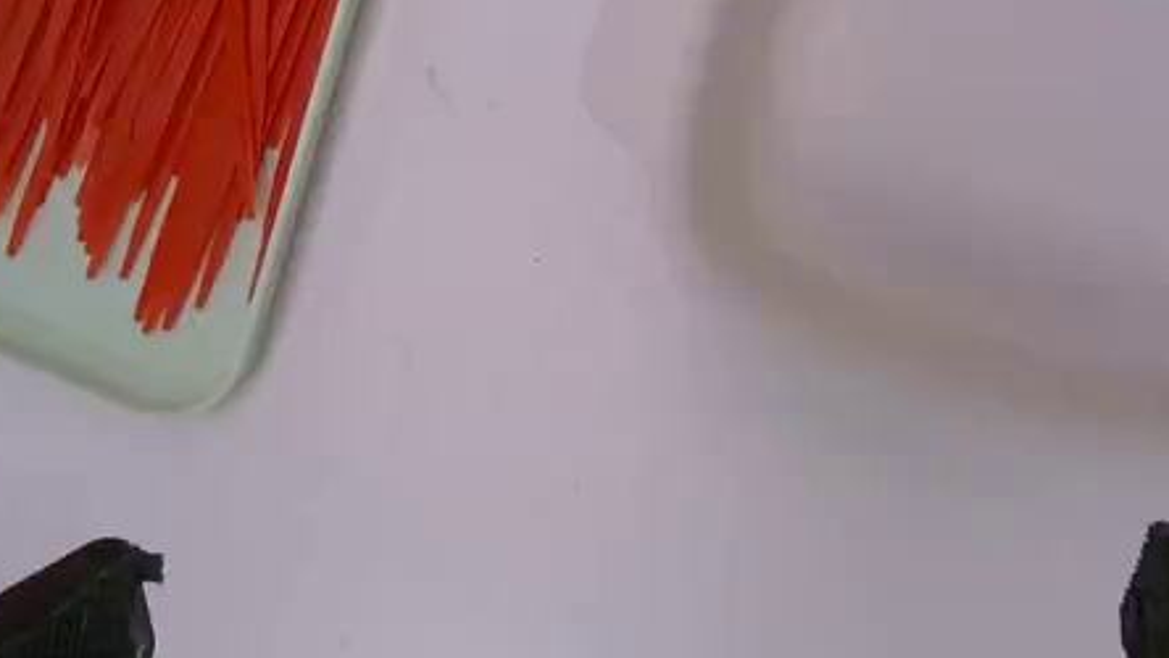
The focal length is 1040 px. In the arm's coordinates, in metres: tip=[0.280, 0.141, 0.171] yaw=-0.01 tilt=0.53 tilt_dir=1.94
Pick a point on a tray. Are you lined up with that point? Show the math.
Tray: at (188, 361)
Spot straight below the gripper: (802, 363)
Error right in the image ≈ -0.199 m
Error up in the image ≈ -0.002 m
Image right, in the arm's axes = (cos(yaw), sin(yaw)) = (cos(-0.01), sin(-0.01)) = (1.000, -0.010)
Image up, in the arm's axes = (-sin(yaw), cos(yaw)) = (0.010, 1.000)
Move = error right × image right + error up × image up = -0.199 × (1.000, -0.010) + (-0.002) × (0.010, 1.000) = (-0.199, 0.000) m
Goal = tip + move = (0.280, 0.141) + (-0.199, 0.000) = (0.081, 0.141) m
Distance to move = √((-0.199)² + 0.000²) = 0.199 m
Lined up (within 0.02 m)? 0.199 ≥ 0.02, so no
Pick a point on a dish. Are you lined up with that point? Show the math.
Dish: at (714, 98)
Spot straight below the gripper: (802, 363)
Error right in the image ≈ -0.024 m
Error up in the image ≈ 0.077 m
Image right, in the arm's axes = (cos(yaw), sin(yaw)) = (cos(-0.01), sin(-0.01)) = (1.000, -0.010)
Image up, in the arm's axes = (-sin(yaw), cos(yaw)) = (0.010, 1.000)
Move = error right × image right + error up × image up = -0.024 × (1.000, -0.010) + 0.077 × (0.010, 1.000) = (-0.023, 0.077) m
Goal = tip + move = (0.280, 0.141) + (-0.023, 0.077) = (0.257, 0.218) m
Distance to move = √((-0.023)² + 0.077²) = 0.080 m
Lined up (within 0.02 m)? 0.080 ≥ 0.02, so no
